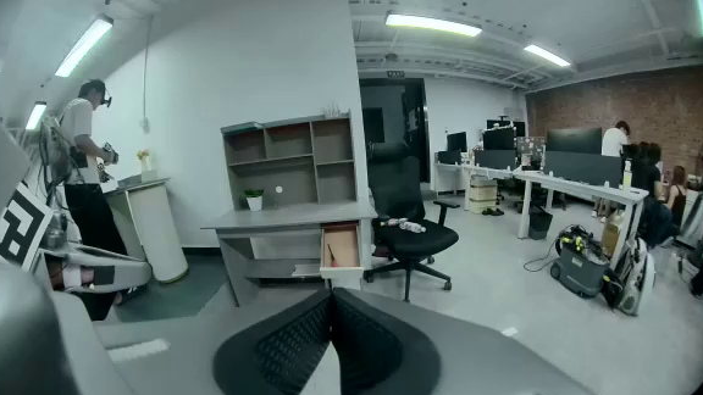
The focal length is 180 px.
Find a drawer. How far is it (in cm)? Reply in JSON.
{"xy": [341, 238], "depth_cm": 101.5}
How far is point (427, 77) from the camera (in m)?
3.490
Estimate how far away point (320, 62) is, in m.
1.155
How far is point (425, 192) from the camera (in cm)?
382.8
